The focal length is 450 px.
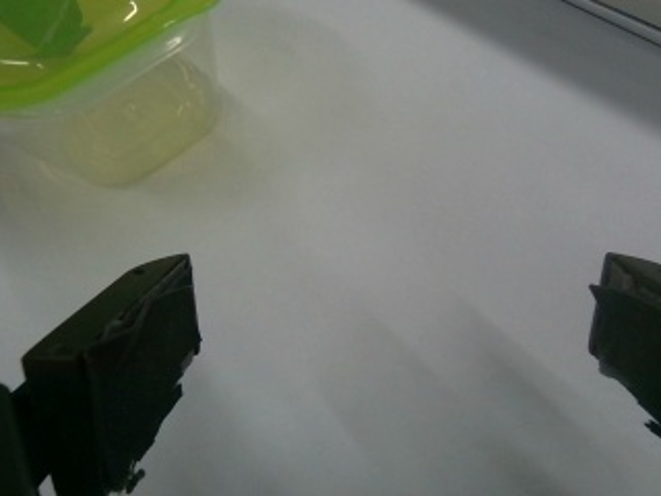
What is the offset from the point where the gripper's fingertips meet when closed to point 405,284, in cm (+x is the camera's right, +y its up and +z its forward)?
(0.9, -0.5, 3.0)

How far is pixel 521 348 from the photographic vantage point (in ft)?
0.416

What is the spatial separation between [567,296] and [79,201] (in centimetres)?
17.6

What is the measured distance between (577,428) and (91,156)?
0.646 ft

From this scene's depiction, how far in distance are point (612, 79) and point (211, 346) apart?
17.8cm

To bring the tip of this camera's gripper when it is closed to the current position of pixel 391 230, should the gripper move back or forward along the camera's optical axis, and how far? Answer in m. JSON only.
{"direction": "forward", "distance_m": 0.039}

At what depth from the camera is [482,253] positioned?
143 millimetres

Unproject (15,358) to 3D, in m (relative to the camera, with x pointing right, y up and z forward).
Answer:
(-0.101, -0.036, 0.149)

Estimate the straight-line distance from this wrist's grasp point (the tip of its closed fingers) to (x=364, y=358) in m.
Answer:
0.034

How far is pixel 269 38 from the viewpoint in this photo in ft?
0.682

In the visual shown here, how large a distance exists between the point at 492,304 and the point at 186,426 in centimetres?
9.7

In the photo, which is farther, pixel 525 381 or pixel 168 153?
pixel 168 153

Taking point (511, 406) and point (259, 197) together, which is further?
point (259, 197)

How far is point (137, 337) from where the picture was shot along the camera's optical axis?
71mm

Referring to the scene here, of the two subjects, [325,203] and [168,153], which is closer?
[325,203]

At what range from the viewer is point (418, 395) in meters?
0.125

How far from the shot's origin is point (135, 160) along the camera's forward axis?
7.19 inches

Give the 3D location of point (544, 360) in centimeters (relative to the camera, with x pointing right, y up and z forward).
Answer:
(6.1, -3.2, 12.4)

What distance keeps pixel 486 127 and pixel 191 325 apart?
131 millimetres

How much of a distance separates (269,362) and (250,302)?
21 millimetres

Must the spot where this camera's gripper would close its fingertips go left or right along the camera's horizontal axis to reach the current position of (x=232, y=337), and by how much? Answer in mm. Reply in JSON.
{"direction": "left", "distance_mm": 45}

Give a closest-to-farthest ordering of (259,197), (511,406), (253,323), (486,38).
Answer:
1. (511,406)
2. (253,323)
3. (259,197)
4. (486,38)

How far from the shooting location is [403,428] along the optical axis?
0.122 m

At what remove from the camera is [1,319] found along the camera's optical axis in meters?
0.157

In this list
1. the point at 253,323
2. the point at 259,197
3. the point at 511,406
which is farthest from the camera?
the point at 259,197

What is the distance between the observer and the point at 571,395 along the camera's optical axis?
11.9cm

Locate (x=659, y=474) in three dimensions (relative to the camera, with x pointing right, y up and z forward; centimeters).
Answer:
(8.3, -5.7, 10.7)
